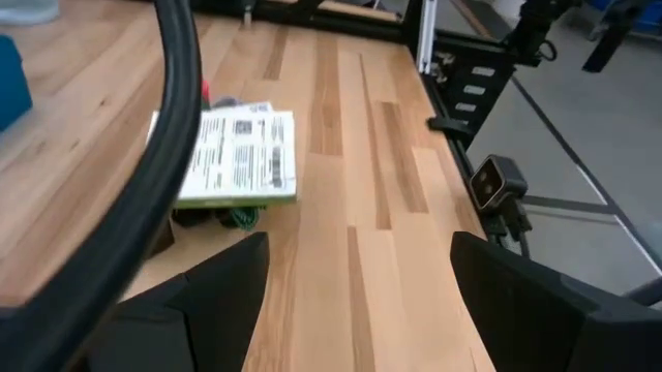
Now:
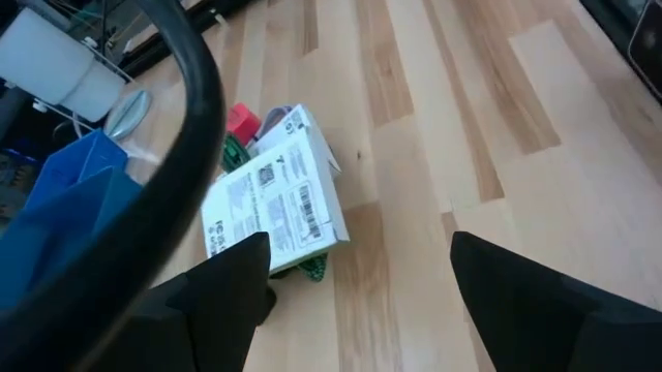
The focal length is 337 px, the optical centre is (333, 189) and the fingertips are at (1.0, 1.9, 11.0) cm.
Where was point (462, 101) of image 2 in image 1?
[376, 167]
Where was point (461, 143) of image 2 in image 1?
[371, 189]
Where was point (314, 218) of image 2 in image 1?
[280, 173]
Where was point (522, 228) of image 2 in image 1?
[398, 253]
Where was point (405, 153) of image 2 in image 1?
[330, 177]
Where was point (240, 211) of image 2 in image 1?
[203, 143]
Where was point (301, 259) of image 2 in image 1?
[247, 201]
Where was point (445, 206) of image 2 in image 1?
[351, 221]
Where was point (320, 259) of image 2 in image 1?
[257, 210]
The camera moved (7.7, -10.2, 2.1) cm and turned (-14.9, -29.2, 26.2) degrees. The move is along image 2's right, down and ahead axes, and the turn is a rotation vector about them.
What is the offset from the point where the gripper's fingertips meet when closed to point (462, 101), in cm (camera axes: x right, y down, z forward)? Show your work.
Same point in image 1: (376, 167)
Lens distortion: small
Corrected for the turn = (376, 167) rotated by (14.9, 29.2, -26.2) degrees = (542, -9)
Disparity in y = -9 − 101 = -110 px
Pixels from centre = -9 − 189 = -198 px
Depth = (focal length × move down − pixels from centre × move ahead) / disparity = (337 × (-10.2) − (-198) × 2.1) / (-110) = (-3437.4 − (-415.8)) / (-110) = -3021.6 / (-110) = 27.5 cm
Right of the camera ≈ 10.7 cm
Down from the camera ≈ -7.2 cm
Offset = (right, down, depth) − fingertips = (10.7, -7.2, 27.5) − (1.0, 1.9, 11.0) = (9.7, -9.1, 16.5) cm
Would the fingertips close on that exact spot? no
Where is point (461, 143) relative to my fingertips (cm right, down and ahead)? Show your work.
Same point in image 1: (371, 189)
Lens distortion: small
Corrected for the turn = (371, 189) rotated by (14.9, 29.2, -26.2) degrees = (546, 22)
Disparity in y = 22 − 143 = -121 px
Pixels from centre = 22 − 189 = -167 px
Depth = (focal length × move down − pixels from centre × move ahead) / disparity = (337 × (-10.2) − (-167) × 2.1) / (-121) = (-3437.4 − (-350.7)) / (-121) = -3086.7 / (-121) = 25.5 cm
Right of the camera = (x − centre x) × depth / focal length = (461 − 333) × 25.5 / 337 = 9.7 cm
Down from the camera = (y − centre y) × depth / focal length = (143 − 189) × 25.5 / 337 = -3.5 cm
Offset = (right, down, depth) − fingertips = (9.7, -3.5, 25.5) − (1.0, 1.9, 11.0) = (8.7, -5.4, 14.5) cm
Would the fingertips close on that exact spot? no
